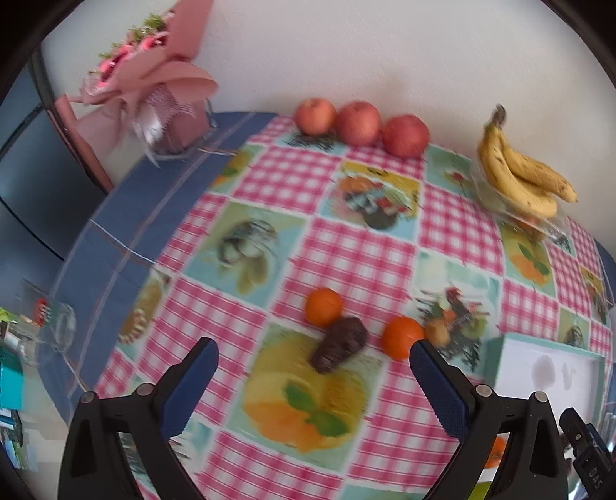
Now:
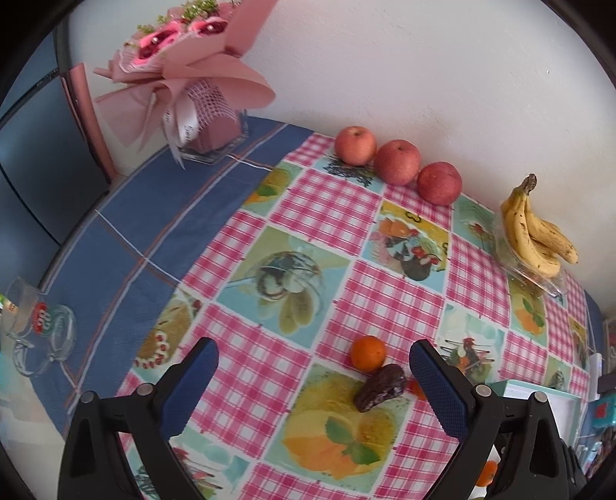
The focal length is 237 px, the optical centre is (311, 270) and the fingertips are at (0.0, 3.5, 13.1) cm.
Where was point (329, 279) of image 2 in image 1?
[285, 239]
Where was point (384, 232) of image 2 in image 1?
[344, 188]
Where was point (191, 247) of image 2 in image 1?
[163, 232]
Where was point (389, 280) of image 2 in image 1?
[349, 233]
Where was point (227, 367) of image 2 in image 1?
[190, 332]
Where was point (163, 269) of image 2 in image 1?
[142, 256]
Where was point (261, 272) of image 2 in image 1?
[222, 242]
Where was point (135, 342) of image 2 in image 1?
[118, 321]
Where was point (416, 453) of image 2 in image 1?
[395, 425]
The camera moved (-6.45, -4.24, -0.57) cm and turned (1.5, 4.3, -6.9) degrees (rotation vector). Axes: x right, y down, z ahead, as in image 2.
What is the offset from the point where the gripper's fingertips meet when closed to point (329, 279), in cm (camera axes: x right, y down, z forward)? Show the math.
Same point in image 1: (285, 239)
Lens distortion: small
Without the rotation = (285, 239) rotated by (-1.5, -4.3, 6.9) degrees = (271, 241)
Disparity in x = 271 − 329 = -58 px
Pixels from centre = 271 − 311 = -40 px
Depth = (focal length × move right − pixels from centre × move ahead) ÷ disparity = (237 × (-6.45) − (-40) × (-0.57)) ÷ (-58) = (-1528.65 − 22.8) ÷ (-58) = -1551.45 ÷ (-58) = 26.7 cm
Right of the camera = (x − centre x) × depth ÷ focal length = (329 − 311) × 26.7 ÷ 237 = 2.0 cm
Down from the camera = (y − centre y) × depth ÷ focal length = (279 − 270) × 26.7 ÷ 237 = 1.0 cm
Offset = (right, down, depth) − fingertips = (2.0, 1.0, 26.7) − (0.0, 3.5, 13.1) = (2.0, -2.5, 13.6) cm
If I closed now, would that point be between the fingertips? no
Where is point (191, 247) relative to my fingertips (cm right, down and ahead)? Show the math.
Same point in image 1: (163, 232)
Lens distortion: too large to triangulate
Depth ≈ 27.2 cm
Right of the camera ≈ -15.3 cm
Down from the camera ≈ -3.0 cm
Offset = (right, down, depth) − fingertips = (-15.3, -3.0, 27.2) − (0.0, 3.5, 13.1) = (-15.3, -6.5, 14.1) cm
If I closed now, would that point be between the fingertips? no
